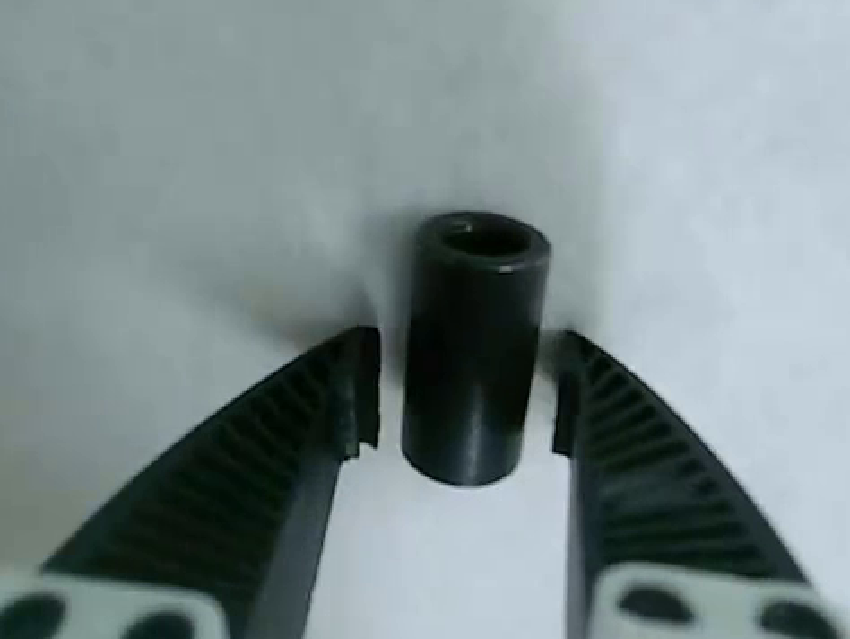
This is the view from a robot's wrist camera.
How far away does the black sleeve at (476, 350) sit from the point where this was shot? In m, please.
Approx. 0.122 meters

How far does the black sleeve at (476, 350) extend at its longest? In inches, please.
Approx. 1.7 inches

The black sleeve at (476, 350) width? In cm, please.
Approx. 2.0 centimeters

